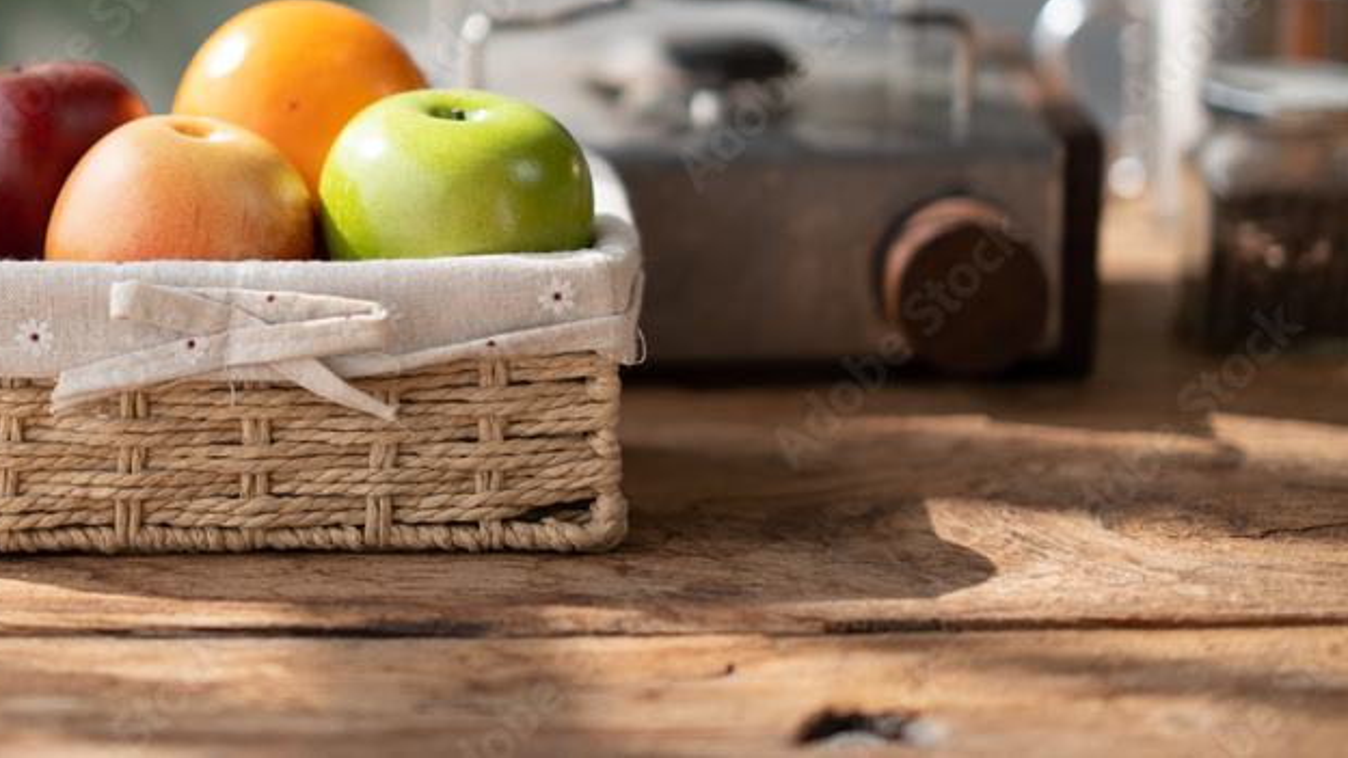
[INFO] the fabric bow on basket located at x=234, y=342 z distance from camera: 36 inches.
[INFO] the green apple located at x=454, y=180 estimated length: 3 inches.
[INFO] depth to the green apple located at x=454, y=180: 37 inches.
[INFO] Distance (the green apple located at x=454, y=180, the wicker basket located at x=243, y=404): 4 inches.
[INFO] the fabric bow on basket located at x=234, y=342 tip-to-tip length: 4 inches.
